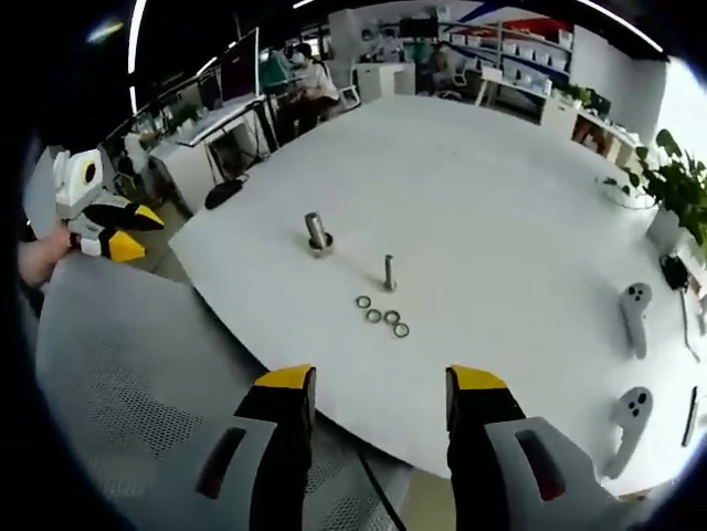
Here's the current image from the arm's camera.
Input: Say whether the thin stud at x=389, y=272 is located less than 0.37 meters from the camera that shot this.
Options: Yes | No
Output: Yes
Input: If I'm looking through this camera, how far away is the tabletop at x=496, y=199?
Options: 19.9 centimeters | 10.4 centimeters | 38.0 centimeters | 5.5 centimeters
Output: 38.0 centimeters
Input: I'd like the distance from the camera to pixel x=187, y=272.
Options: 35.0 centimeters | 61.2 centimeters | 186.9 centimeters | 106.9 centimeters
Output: 35.0 centimeters
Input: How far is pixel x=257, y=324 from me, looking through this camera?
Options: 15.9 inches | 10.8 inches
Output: 10.8 inches
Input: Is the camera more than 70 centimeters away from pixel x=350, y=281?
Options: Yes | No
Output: No
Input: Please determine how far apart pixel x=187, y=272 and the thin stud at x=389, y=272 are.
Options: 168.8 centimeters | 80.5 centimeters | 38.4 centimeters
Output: 38.4 centimeters
